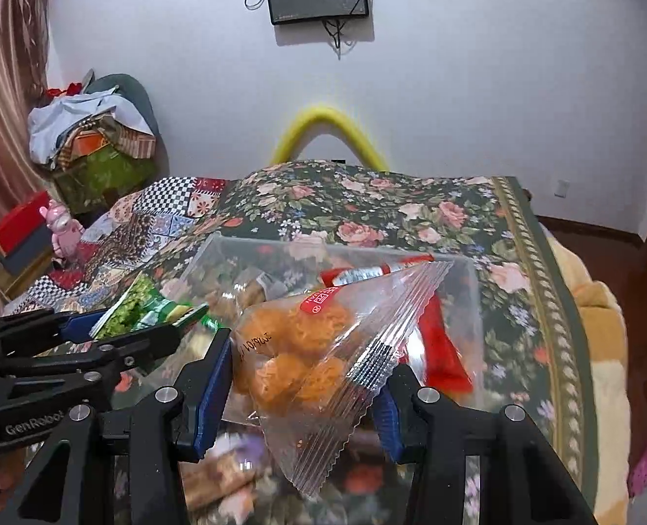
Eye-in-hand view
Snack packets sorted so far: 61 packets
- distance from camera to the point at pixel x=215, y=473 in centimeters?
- ~16.7 centimeters
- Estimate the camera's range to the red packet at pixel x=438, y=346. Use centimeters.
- ~17.1 centimeters
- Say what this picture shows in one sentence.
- A gripper holds a clear packet of round orange snacks above a clear container on a flower-patterned bedspread.
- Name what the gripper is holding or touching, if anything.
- A clear packet of orange snacks
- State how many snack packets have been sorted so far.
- 61 packets
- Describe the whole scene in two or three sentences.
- Black grippers with blue pads reach over a bed covered with a dark floral spread, where a clear plastic container and several snack packets can be seen. A clear packet of round orange snacks is in front, with red and green packets nearby. Behind the bed are a pale wall, a curved yellow object and a pile of clothes with a pink toy beside it.
